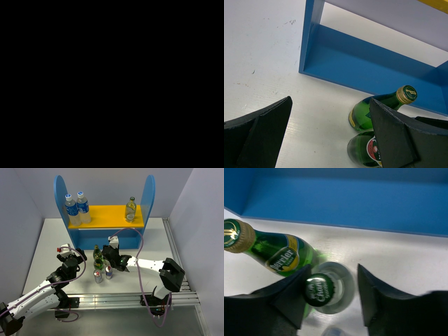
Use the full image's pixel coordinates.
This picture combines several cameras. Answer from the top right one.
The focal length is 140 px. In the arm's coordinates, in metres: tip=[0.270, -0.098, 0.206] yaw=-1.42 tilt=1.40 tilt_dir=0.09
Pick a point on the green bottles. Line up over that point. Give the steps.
Green bottles: pixel (361, 113)
Going straight down, the gripper lands at: (305, 131)
Offset right in the picture ≈ 0.102 m
Offset up in the picture ≈ 0.029 m
Picture right, in the arm's axes = (cos(yaw), sin(yaw)) = (cos(-1.42), sin(-1.42)) = (0.150, -0.989)
Picture up, in the arm's axes = (-sin(yaw), cos(yaw)) = (0.989, 0.150)
Move = offset right × picture right + offset up × picture up = 0.102 × (0.150, -0.989) + 0.029 × (0.989, 0.150) = (0.044, -0.097) m
Goal = tip + move = (0.270, -0.098) + (0.044, -0.097) = (0.314, -0.195) m
Distance to move = √(0.044² + (-0.097)²) = 0.107 m
Lined up before the move (within 0.02 m)? 0.107 ≥ 0.02, so no
